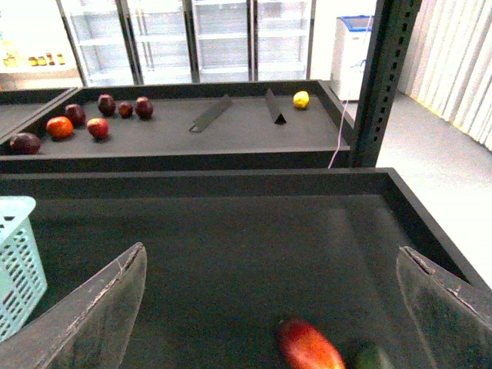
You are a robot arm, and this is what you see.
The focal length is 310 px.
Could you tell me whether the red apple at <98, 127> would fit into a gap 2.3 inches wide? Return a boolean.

False

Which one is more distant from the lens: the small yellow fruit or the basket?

The small yellow fruit.

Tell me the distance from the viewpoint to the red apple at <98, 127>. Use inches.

44.8 inches.

